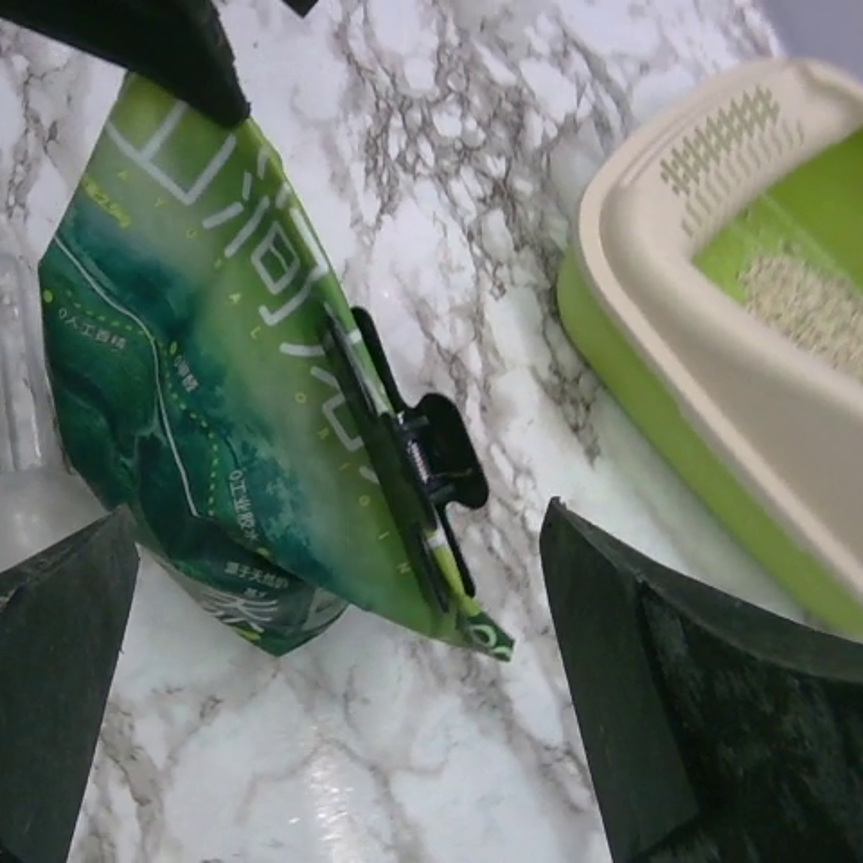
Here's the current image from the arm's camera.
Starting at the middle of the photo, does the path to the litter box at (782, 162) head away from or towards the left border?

away from

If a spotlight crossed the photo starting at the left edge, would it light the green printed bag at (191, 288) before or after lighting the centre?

before

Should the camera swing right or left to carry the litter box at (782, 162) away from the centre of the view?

left

